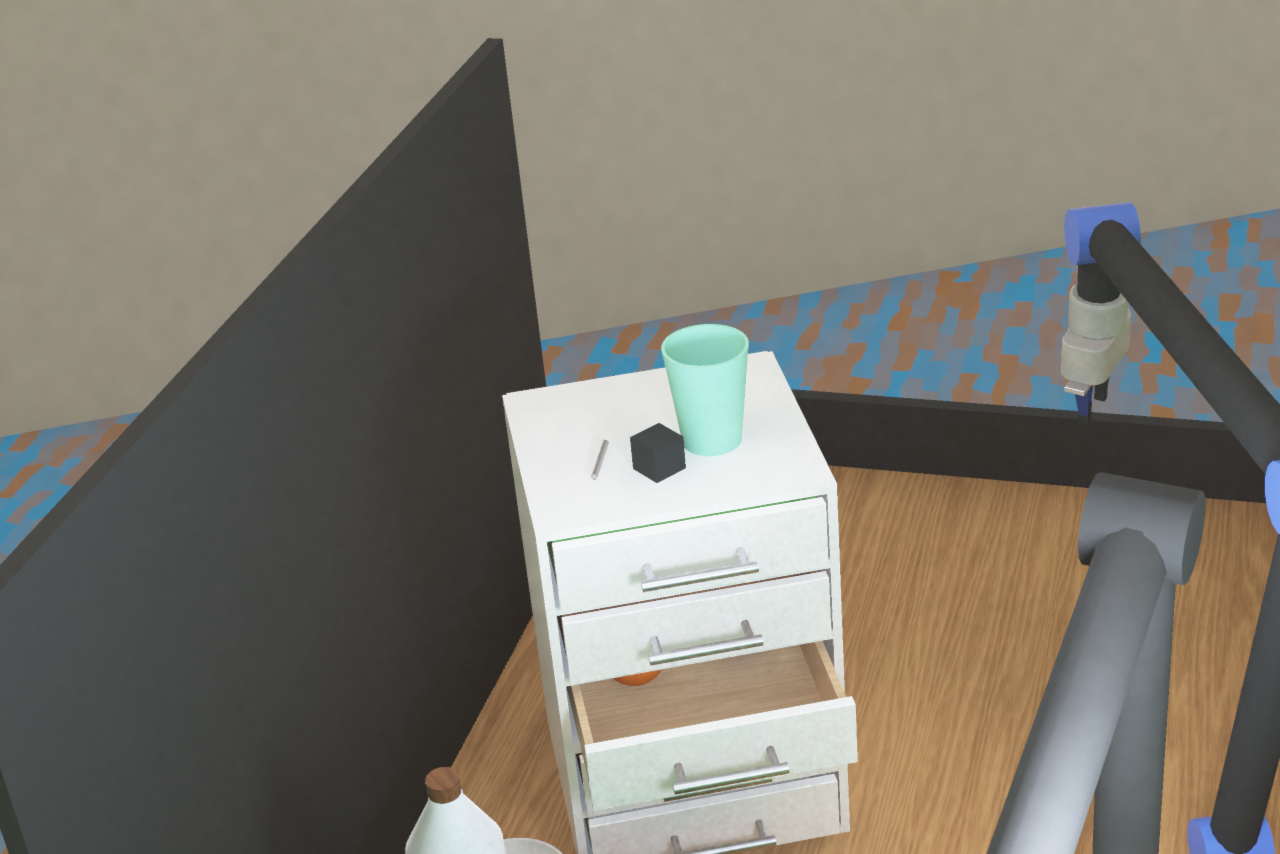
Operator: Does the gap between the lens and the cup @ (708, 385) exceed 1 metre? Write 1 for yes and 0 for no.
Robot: 1
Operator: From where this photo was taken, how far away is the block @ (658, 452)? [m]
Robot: 1.87
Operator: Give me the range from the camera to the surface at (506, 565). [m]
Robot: 2.68
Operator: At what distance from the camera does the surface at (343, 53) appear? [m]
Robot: 4.45
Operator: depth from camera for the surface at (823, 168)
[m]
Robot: 4.85
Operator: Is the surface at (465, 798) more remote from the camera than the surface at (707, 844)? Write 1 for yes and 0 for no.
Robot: 0
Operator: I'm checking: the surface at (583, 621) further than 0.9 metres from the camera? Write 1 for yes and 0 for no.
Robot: 1
